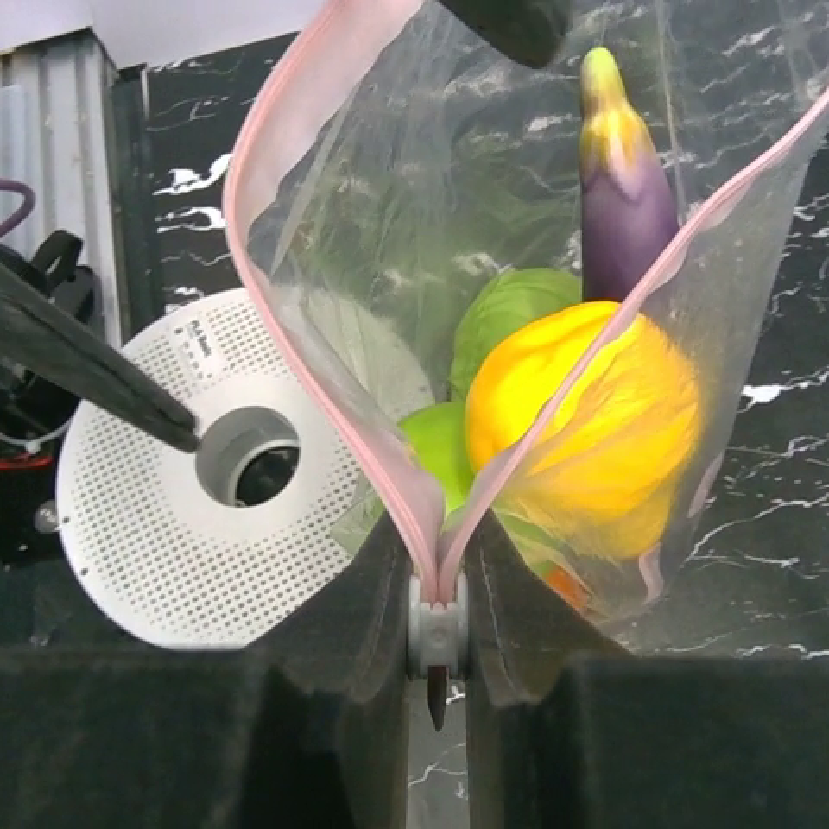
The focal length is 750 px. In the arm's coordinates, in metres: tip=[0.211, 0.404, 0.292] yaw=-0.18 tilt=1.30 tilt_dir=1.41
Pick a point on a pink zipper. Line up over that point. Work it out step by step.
Pink zipper: pixel (389, 468)
Going straight down, the gripper lands at: (440, 517)
Offset right in the image: about -0.007 m
Offset up in the image: about 0.000 m
Image right, in the arm's axes = (cos(yaw), sin(yaw)) = (cos(-0.18), sin(-0.18)) = (0.984, -0.179)
Image up, in the arm's axes = (-sin(yaw), cos(yaw)) = (0.179, 0.984)
Move = offset right * image right + offset up * image up = -0.007 * (0.984, -0.179) + 0.000 * (0.179, 0.984) = (-0.007, 0.001) m
Goal = tip + move = (0.211, 0.404) + (-0.007, 0.001) = (0.204, 0.405) m
Length of the move = sqrt((-0.007)^2 + 0.001^2) = 0.007 m
Lined up before moving (within 0.02 m)? 0.007 < 0.02, so yes
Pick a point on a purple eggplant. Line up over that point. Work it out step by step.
Purple eggplant: pixel (624, 199)
Going straight down, the gripper lands at: (440, 517)
Offset right in the image: about 0.054 m
Offset up in the image: about 0.113 m
Image right, in the arm's axes = (cos(yaw), sin(yaw)) = (cos(-0.18), sin(-0.18)) = (0.984, -0.179)
Image up, in the arm's axes = (-sin(yaw), cos(yaw)) = (0.179, 0.984)
Move = offset right * image right + offset up * image up = 0.054 * (0.984, -0.179) + 0.113 * (0.179, 0.984) = (0.073, 0.102) m
Goal = tip + move = (0.211, 0.404) + (0.073, 0.102) = (0.284, 0.506) m
Length of the move = sqrt(0.073^2 + 0.102^2) = 0.125 m
Lined up before moving (within 0.02 m)? 0.125 >= 0.02, so no
